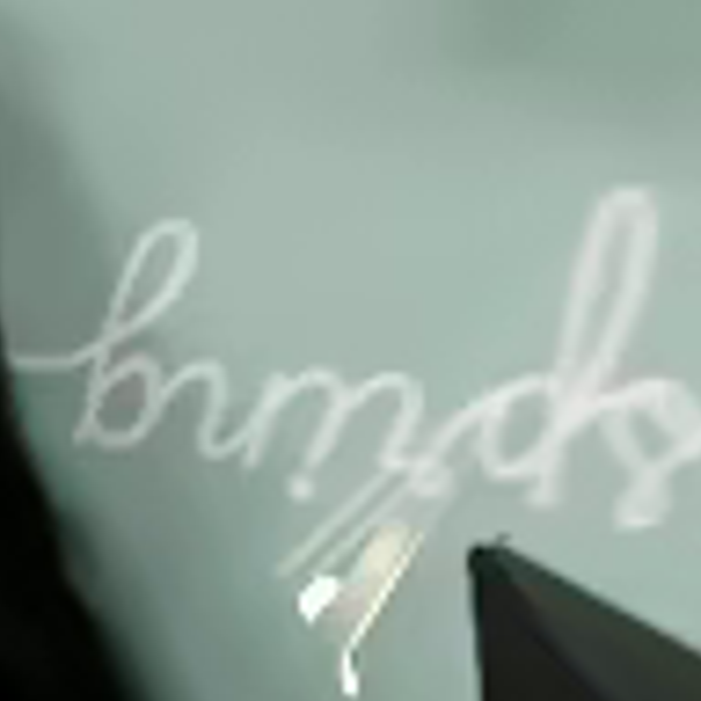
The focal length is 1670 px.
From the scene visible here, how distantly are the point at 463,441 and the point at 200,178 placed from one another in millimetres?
52

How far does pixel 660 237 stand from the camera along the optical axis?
211mm

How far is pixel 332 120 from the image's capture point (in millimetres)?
223

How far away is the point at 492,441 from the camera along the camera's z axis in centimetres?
23.5

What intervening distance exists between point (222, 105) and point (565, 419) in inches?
2.47

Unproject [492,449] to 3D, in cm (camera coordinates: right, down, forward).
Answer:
(1.9, 1.3, 23.5)

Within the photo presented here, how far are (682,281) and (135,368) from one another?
0.087 meters

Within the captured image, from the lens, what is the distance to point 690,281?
21.2 cm

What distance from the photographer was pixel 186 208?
0.787 ft

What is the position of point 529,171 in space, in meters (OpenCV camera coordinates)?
(0.022, -0.023, 0.215)

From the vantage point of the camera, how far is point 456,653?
0.253 metres

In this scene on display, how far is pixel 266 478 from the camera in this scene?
255 mm

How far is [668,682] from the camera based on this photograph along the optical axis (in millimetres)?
159

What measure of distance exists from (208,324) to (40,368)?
0.035 metres

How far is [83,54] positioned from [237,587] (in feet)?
0.288

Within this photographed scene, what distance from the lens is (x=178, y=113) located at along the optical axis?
0.234 meters

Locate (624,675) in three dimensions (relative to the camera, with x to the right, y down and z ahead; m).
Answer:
(0.025, 0.030, 0.161)

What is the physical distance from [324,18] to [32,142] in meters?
0.055
